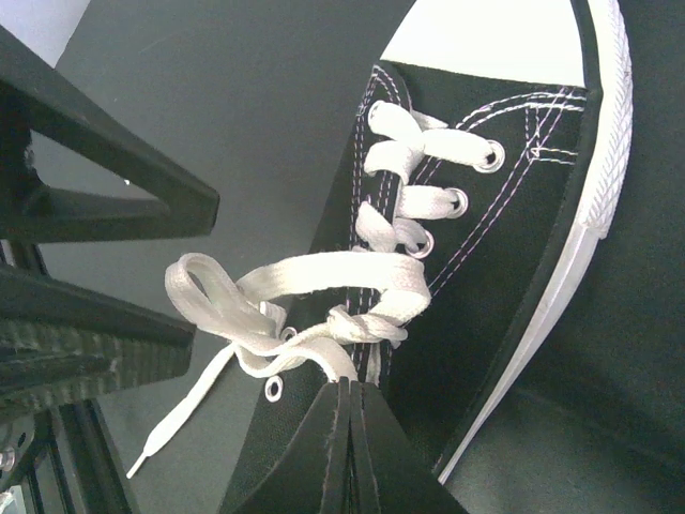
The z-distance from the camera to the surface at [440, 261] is 13 centimetres.
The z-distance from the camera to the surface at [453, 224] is 13 centimetres.
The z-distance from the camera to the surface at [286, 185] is 21 centimetres.
